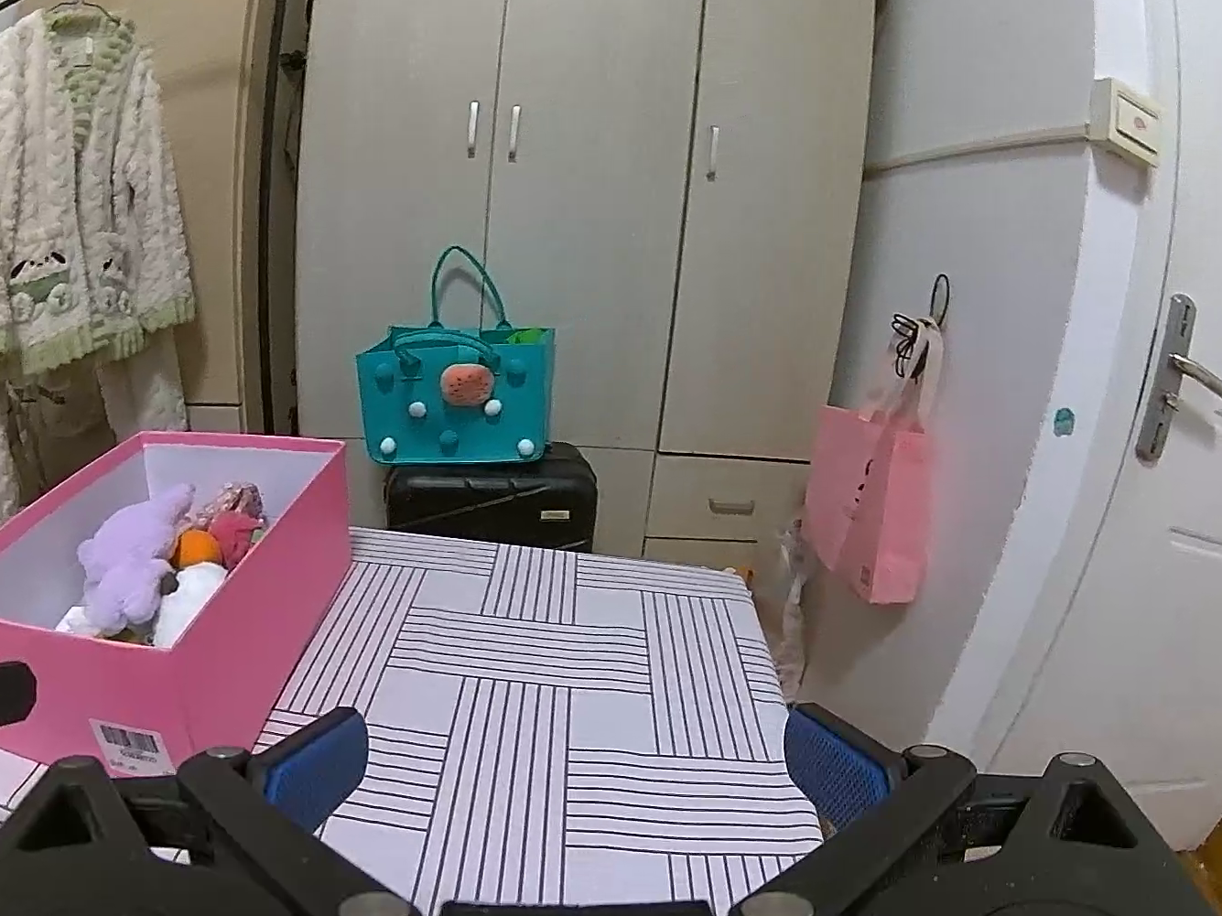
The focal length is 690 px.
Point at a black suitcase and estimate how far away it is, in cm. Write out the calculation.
Pixel: (546, 501)
Endpoints: (386, 480), (597, 499)
Size in pixels = √((597 - 386)² + (499 - 480)²) = 212 px
True size ≈ 35.4 cm
Distance from the camera = focal length × true size / size in pixels = 690 × 35.4 / 212 = 115.2 cm
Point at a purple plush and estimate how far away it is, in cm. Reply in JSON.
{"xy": [128, 551], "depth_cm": 38.4}
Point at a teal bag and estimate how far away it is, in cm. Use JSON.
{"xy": [444, 394], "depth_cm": 102.3}
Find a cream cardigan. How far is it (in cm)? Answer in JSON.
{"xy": [62, 245], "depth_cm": 79.2}
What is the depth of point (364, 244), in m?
1.100
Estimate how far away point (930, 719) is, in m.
0.874
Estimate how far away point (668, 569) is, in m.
0.622
